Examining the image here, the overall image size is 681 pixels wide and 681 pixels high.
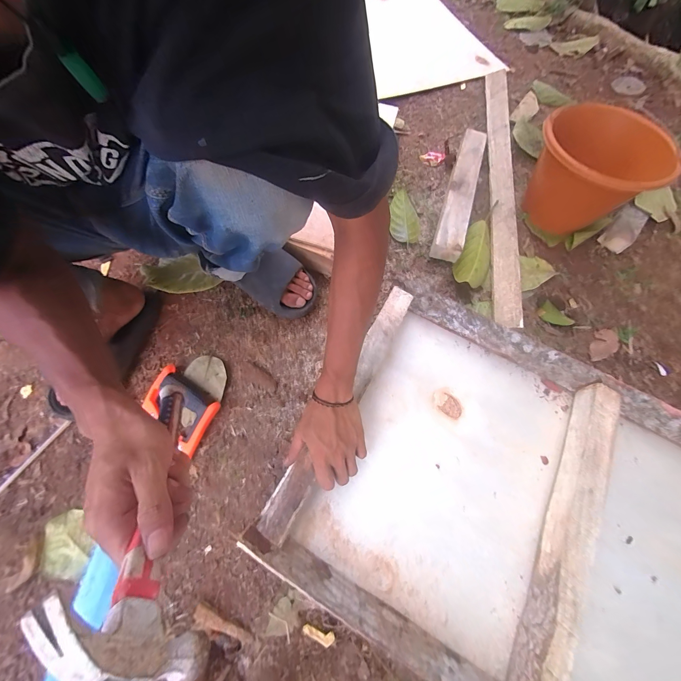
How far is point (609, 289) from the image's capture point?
637 mm

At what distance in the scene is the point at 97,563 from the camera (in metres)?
0.422

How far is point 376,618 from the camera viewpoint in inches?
14.94

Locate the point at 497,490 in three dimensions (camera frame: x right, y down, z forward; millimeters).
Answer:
(251, 241, 467)

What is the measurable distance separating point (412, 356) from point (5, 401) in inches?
28.46

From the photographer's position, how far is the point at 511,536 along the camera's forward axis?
446mm

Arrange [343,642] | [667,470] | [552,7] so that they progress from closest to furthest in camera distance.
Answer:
[343,642]
[667,470]
[552,7]

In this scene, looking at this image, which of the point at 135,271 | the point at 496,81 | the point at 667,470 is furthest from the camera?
the point at 496,81

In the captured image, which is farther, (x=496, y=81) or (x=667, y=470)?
(x=496, y=81)

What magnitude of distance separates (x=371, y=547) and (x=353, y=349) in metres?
0.306

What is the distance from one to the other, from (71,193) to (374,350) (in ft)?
1.453

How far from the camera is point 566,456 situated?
1.545 ft

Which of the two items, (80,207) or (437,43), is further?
(437,43)

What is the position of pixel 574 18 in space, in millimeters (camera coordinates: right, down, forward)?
(894, -1229, 1115)

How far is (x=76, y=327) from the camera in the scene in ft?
0.917

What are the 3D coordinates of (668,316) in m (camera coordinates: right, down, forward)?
(0.686, -0.051, 0.612)

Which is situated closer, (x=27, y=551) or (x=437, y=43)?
(x=27, y=551)

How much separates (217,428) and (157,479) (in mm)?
288

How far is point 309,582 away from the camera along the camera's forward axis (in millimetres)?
381

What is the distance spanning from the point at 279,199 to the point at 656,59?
1.545 metres

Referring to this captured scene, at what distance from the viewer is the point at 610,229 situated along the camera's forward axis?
0.643 metres

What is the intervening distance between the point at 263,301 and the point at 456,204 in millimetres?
479

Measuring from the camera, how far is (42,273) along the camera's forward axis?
0.285m
